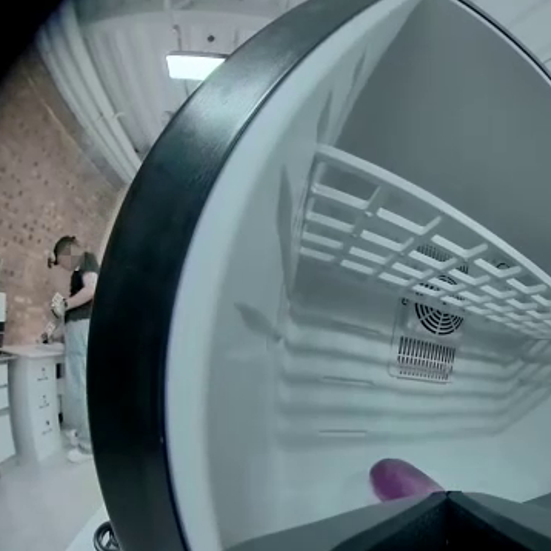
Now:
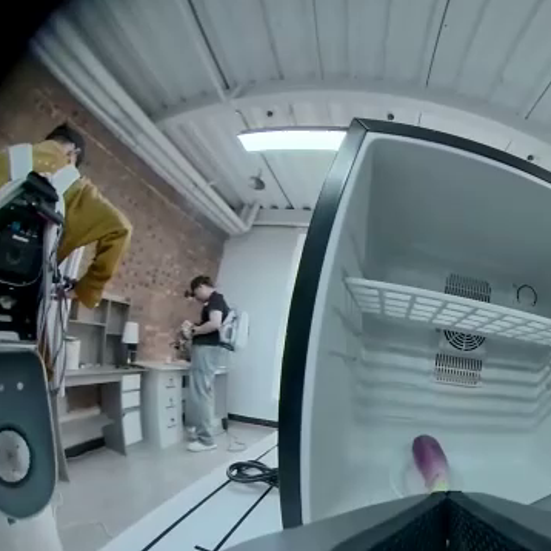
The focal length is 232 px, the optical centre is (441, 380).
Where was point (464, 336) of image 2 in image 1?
[440, 315]
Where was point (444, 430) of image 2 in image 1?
[401, 443]
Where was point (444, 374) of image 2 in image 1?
[408, 366]
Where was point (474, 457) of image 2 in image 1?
[441, 471]
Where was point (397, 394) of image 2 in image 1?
[343, 396]
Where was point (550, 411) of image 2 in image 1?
[524, 411]
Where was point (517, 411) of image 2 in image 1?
[487, 411]
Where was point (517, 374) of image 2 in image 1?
[489, 368]
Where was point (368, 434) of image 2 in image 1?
[300, 460]
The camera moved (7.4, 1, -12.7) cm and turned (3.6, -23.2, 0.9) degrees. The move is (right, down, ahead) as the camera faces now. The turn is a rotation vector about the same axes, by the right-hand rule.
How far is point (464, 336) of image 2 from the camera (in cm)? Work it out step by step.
In image 1: (440, 315)
Lens distortion: small
Corrected for the turn = (440, 315) rotated by (-3.6, 23.2, -0.9) degrees = (537, 325)
Shift in x = 537 - 464 = 73 px
Pixels from centre = 537 - 441 = 96 px
Depth = (focal length * move right - pixels from centre * move ahead) / shift = (232 * 7.4 - 96 * (-12.7)) / 73 = (1716.8 - (-1219.2)) / 73 = 2936 / 73 = 40.2 cm
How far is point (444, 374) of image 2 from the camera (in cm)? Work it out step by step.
In image 1: (408, 366)
Lens distortion: small
Corrected for the turn = (408, 366) rotated by (-3.6, 23.2, -0.9) degrees = (504, 380)
Shift in x = 504 - 444 = 60 px
Pixels from centre = 504 - 441 = 63 px
Depth = (focal length * move right - pixels from centre * move ahead) / shift = (232 * 7.4 - 63 * (-12.7)) / 60 = (1716.8 - (-800.1)) / 60 = 2516.9 / 60 = 41.9 cm
